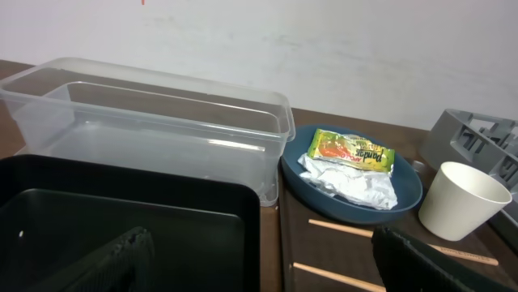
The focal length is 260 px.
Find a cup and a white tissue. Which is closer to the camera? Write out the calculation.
Cup: at (466, 197), depth ≈ 30.2 cm
White tissue: at (364, 186), depth ≈ 37.2 cm
Comparison: 30.2 < 37.2
Answer: cup
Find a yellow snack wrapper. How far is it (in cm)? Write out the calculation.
Position in the image: (346, 149)
Endpoints: (312, 141), (394, 160)
Span in pixels = √((394 - 312)² + (160 - 141)²) = 84 px
Physical span ≈ 13.2 cm
Depth = focal length × physical span / span in pixels = 260 × 13.2 / 84 = 40.9 cm
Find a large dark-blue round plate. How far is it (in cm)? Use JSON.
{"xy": [335, 207], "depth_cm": 31.0}
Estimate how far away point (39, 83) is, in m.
0.319
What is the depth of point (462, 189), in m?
0.302
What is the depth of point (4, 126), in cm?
38.4
